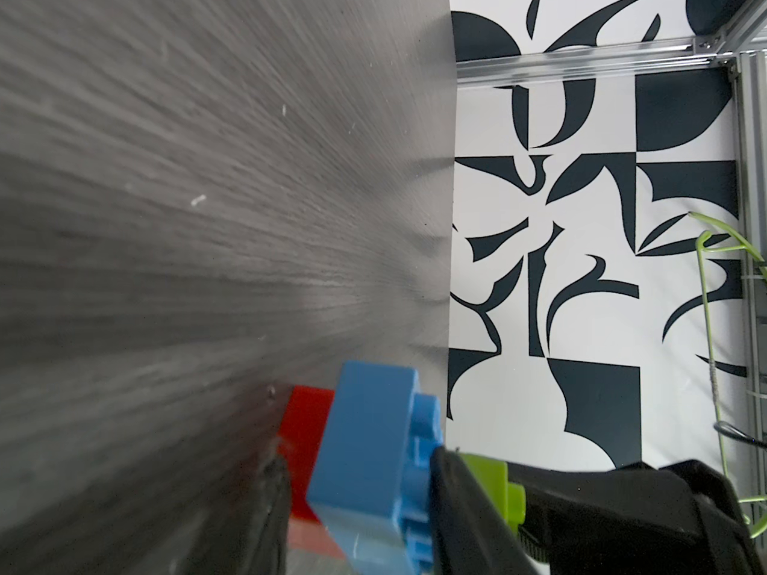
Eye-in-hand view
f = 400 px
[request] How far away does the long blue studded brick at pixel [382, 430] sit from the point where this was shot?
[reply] 8.6 centimetres
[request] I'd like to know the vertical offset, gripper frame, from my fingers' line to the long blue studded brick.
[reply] up: 1.7 centimetres
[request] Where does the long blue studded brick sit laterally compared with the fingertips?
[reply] right: 0.6 centimetres
